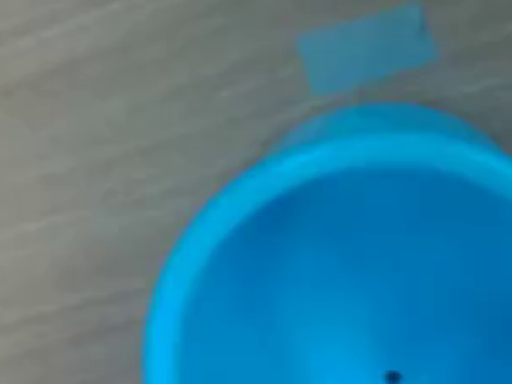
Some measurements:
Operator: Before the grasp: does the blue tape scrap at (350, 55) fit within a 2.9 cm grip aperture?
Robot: yes
